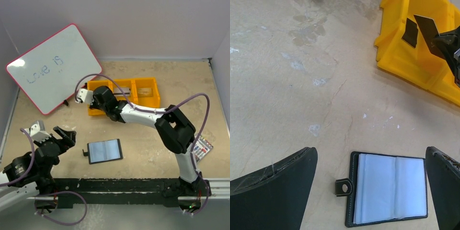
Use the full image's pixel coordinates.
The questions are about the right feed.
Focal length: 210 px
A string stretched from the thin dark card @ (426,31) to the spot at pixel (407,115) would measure 15.0 centimetres.
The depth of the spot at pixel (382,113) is 34.8 centimetres.
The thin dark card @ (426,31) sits 31.8 centimetres from the camera.
